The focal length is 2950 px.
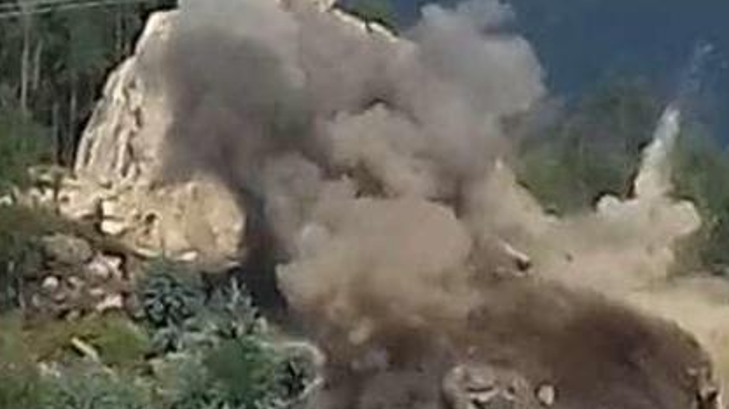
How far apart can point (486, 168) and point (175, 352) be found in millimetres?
22472

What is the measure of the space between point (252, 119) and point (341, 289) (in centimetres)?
375

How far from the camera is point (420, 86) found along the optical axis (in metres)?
57.3

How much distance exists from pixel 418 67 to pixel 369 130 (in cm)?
184

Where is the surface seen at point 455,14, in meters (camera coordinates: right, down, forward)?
(1.76, -3.68, 57.33)

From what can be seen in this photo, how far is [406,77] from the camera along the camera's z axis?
57.2m

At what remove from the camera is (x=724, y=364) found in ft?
202

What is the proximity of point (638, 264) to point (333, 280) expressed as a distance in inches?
260

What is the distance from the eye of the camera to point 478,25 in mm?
57785

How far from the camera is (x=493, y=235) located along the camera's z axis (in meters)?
57.5

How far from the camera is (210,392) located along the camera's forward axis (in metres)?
69.2

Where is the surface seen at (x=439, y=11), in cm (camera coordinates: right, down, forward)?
(146, -376, 5760)

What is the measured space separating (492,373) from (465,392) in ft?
2.30

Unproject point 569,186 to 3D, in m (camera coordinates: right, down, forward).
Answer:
(4.92, -0.44, 71.35)

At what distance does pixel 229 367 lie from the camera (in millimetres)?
66740

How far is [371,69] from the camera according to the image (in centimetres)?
5719

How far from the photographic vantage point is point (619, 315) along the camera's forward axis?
198ft

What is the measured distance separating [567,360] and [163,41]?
1067cm
